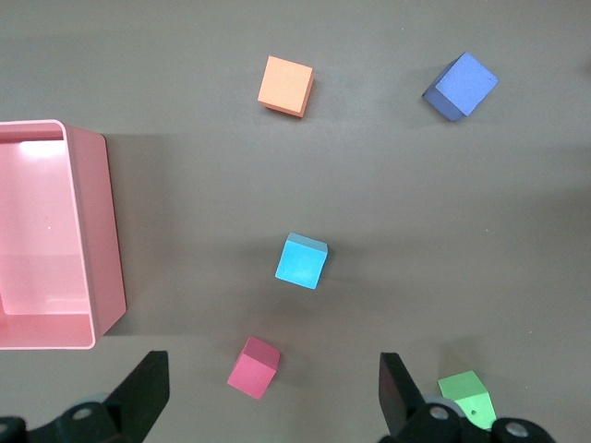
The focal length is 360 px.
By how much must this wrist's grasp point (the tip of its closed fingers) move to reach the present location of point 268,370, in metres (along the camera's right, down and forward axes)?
(-0.036, 0.158, 0.378)

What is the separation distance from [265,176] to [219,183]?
0.242ft

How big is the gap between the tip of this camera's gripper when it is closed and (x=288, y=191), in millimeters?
410

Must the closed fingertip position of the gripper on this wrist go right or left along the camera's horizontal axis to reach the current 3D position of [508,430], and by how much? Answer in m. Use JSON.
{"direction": "right", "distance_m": 0.067}

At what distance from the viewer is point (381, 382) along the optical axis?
0.469 ft

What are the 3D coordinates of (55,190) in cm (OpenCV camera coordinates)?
(-39.1, -5.6, 57.2)

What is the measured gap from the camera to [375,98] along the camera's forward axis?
0.529m

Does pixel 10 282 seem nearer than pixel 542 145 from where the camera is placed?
No

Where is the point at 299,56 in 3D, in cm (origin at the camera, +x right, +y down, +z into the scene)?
(0.2, -25.0, 52.6)

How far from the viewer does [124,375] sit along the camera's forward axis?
623mm

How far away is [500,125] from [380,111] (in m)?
0.177

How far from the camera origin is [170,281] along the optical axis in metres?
0.593

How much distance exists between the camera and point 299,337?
1.949 feet

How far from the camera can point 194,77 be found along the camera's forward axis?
540mm

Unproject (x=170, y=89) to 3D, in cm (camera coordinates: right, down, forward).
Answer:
(-19.6, -20.9, 54.4)

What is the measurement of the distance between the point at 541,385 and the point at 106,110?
2.718 ft

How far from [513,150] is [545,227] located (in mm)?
128

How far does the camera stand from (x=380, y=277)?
22.45 inches

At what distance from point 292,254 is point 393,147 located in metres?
0.222

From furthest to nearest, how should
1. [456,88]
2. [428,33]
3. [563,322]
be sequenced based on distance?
[563,322] → [428,33] → [456,88]

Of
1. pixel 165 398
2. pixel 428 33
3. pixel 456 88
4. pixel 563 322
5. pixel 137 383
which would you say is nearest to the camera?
pixel 137 383

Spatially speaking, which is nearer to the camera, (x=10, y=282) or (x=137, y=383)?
(x=137, y=383)

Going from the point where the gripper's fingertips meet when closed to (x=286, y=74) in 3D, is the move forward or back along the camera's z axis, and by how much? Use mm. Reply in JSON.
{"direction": "forward", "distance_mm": 308}

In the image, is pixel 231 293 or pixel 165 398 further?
pixel 231 293

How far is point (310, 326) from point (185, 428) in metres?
0.301

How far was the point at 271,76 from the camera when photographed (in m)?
0.474

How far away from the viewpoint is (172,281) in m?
0.592
